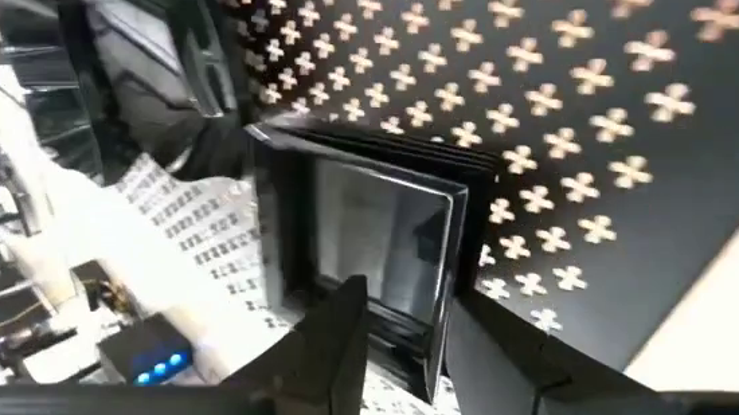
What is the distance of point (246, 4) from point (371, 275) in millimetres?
104

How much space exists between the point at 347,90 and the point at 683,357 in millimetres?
118

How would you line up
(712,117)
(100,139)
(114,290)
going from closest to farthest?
(712,117)
(100,139)
(114,290)

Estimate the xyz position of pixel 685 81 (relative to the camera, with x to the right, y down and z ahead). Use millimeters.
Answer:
(61, -24, 83)

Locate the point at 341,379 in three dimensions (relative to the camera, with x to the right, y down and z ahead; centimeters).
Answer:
(-0.4, 2.5, 6.3)

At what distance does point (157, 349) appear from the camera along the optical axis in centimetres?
315.2

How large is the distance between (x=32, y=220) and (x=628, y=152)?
192.57 inches

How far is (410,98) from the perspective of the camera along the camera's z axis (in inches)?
4.90

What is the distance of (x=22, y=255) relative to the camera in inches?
151.54

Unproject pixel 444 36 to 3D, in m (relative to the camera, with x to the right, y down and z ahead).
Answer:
(0.019, -0.043, 0.112)

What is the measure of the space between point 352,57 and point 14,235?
194.98 inches

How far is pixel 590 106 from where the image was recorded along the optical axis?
0.10 meters

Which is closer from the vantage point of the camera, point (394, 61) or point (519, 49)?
point (519, 49)

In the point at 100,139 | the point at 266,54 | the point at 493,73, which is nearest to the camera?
the point at 493,73

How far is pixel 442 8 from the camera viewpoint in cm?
11.0

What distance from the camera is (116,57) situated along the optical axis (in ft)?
0.59

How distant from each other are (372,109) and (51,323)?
438.9cm

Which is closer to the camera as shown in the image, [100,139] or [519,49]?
[519,49]

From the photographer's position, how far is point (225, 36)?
0.16 meters

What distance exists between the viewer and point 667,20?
0.271 ft

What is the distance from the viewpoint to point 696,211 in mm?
89

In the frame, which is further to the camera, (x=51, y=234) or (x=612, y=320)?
(x=51, y=234)

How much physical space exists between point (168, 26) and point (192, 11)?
0.01 meters
